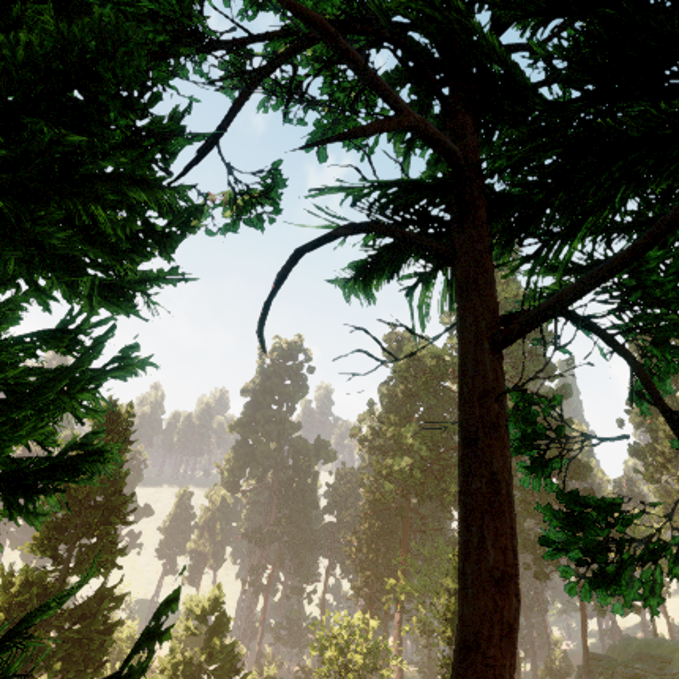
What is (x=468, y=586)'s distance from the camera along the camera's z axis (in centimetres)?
490

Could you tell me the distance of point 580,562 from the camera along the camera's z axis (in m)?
6.02

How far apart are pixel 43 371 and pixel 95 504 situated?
29.4 meters

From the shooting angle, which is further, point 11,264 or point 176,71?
point 176,71

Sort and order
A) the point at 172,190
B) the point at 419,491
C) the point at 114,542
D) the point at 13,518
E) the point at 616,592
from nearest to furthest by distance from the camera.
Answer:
the point at 172,190 → the point at 13,518 → the point at 616,592 → the point at 114,542 → the point at 419,491

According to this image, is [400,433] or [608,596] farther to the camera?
[400,433]

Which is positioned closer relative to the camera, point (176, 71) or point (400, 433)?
point (176, 71)

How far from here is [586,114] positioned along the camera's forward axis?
5.77 metres

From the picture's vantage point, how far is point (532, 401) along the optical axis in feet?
22.5

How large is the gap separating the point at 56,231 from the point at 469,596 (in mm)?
4925

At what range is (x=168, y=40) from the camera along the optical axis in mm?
6661

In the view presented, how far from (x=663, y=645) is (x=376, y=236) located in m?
57.9

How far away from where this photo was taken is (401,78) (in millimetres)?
8115

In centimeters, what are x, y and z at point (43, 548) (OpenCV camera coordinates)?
(-1494, 1046, 2861)

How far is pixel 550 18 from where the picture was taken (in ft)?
16.7

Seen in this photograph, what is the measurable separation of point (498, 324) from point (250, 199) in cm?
392

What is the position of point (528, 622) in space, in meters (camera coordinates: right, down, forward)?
(26.97, 39.34, 73.41)

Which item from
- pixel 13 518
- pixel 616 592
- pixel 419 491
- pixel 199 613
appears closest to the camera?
pixel 13 518

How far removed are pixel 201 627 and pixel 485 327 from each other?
67.8m

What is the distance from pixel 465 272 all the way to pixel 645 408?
3962 mm

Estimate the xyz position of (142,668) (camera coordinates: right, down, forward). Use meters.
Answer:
(-1.38, 2.33, 4.05)

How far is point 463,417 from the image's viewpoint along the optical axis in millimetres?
5504

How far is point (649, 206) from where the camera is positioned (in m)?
7.04
